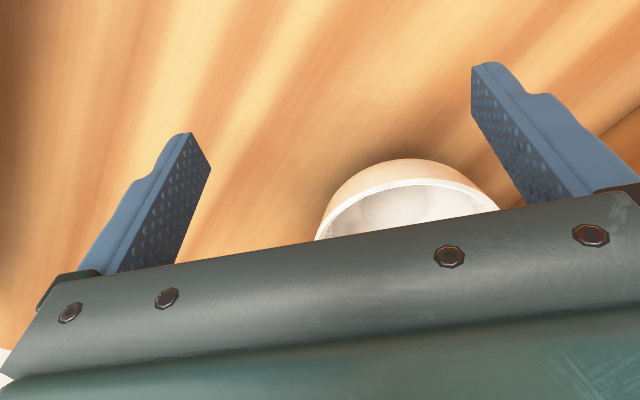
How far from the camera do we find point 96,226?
272 millimetres

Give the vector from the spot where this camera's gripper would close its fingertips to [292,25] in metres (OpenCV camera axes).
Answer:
(-0.016, -0.053, 0.029)

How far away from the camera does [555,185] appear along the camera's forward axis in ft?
0.275

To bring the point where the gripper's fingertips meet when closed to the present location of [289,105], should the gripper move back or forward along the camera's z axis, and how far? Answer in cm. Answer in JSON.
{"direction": "forward", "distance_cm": 5.7}

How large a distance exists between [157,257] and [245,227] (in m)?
0.154

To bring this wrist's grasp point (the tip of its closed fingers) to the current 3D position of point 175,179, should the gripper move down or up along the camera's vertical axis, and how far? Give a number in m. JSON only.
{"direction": "down", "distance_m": 0.024}

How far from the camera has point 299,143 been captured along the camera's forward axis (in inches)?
8.75

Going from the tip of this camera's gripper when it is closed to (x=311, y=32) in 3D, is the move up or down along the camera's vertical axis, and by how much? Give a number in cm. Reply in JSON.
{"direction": "up", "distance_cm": 5.1}

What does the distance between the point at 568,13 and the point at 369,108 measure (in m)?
0.102

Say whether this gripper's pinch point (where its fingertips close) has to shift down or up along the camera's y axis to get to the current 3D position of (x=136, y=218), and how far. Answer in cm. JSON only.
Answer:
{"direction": "down", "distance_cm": 3.7}

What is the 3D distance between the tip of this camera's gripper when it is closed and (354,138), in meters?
0.072

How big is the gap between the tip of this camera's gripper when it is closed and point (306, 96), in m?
0.060

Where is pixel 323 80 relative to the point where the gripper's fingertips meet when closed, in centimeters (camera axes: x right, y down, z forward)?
(-0.1, -3.2, 4.7)

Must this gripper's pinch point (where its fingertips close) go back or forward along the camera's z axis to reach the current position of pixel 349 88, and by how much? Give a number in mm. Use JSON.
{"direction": "forward", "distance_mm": 49}

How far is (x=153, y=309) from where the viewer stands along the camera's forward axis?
0.219 feet

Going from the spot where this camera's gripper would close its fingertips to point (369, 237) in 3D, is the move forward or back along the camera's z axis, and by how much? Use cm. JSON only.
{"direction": "back", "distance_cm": 8.3}

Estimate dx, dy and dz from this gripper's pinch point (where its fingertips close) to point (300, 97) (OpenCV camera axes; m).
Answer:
(-0.014, -0.025, 0.053)

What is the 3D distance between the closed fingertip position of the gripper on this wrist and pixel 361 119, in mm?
67

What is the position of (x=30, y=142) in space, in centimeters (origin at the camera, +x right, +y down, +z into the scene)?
(-17.6, -3.5, 22.4)

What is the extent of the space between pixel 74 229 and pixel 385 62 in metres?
0.250
